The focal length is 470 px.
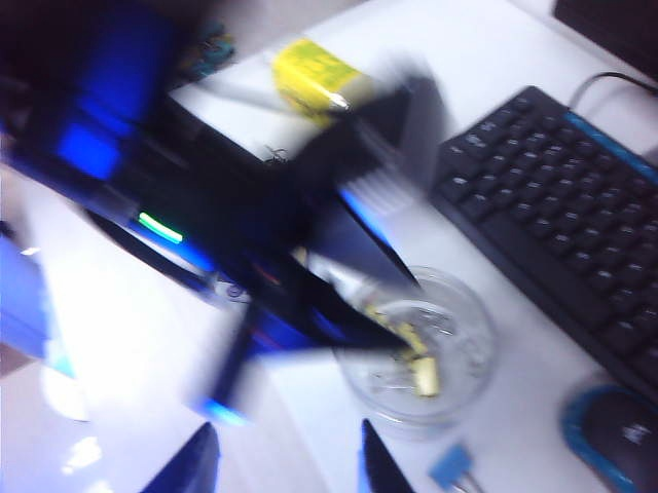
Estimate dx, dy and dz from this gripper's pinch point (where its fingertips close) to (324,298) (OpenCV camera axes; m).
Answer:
(0.005, -0.015, 0.100)

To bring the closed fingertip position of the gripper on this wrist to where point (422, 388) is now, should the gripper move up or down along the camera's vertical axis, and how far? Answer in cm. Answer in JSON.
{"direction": "down", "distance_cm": 6.4}

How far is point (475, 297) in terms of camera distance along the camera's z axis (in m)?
0.362

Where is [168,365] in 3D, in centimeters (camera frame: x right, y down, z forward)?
(-15.0, 10.8, 42.1)

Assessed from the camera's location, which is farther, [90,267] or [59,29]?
[90,267]

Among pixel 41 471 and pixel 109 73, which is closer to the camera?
pixel 109 73

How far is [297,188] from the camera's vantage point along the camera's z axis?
0.202 metres

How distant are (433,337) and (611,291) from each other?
127 mm

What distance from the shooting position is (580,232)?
1.160 feet

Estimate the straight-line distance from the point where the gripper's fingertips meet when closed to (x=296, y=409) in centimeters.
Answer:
25.3

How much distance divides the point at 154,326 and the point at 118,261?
0.296 feet

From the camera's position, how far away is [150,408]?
15.82 inches

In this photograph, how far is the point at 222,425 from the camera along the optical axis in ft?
1.277

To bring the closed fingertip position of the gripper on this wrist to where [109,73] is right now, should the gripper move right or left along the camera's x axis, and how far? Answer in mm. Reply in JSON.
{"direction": "left", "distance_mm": 62}

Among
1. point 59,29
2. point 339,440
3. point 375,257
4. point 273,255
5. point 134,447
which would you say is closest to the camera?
point 59,29

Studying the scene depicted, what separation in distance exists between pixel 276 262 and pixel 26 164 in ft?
0.322

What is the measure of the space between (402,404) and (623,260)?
0.621 ft

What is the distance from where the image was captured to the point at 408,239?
397 mm

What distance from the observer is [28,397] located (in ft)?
4.277

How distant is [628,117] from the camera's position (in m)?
0.442

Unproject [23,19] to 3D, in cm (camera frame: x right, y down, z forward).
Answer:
(-8.7, -6.3, 13.0)

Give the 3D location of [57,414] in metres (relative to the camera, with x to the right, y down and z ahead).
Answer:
(-0.751, 0.458, 1.267)

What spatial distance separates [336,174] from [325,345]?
0.308ft

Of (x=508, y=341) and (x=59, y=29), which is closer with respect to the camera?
(x=59, y=29)

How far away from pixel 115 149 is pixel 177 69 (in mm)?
38

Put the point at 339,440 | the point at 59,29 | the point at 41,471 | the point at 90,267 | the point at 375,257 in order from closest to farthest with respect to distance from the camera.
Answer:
the point at 59,29 < the point at 375,257 < the point at 339,440 < the point at 90,267 < the point at 41,471

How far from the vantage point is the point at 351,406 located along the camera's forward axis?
0.331 meters
